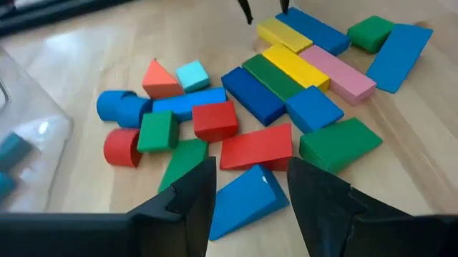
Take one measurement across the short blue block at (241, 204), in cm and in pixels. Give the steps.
Actual span ≈ 3.0 cm
Opposite edges: (231, 182), (250, 222)
Span in the image = √((250 − 231)² + (222 − 182)²) = 44 px
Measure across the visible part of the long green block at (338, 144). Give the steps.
Actual span ≈ 3.1 cm
Opposite edges: (327, 127), (351, 162)
Span in the image = √((351 − 327)² + (162 − 127)²) = 42 px
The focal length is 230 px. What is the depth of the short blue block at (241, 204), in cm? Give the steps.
Depth = focal length × actual span ÷ span in the image = 230 × 3.0 ÷ 44 = 15.7 cm
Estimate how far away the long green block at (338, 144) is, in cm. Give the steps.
Depth = focal length × actual span ÷ span in the image = 230 × 3.1 ÷ 42 = 17.0 cm
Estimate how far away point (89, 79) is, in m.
0.303
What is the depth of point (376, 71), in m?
0.211
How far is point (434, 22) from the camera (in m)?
0.241
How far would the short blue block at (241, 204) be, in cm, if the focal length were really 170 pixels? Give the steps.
Depth = focal length × actual span ÷ span in the image = 170 × 3.0 ÷ 44 = 11.6 cm
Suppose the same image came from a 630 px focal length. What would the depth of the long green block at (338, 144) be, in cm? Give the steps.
Depth = focal length × actual span ÷ span in the image = 630 × 3.1 ÷ 42 = 46.5 cm
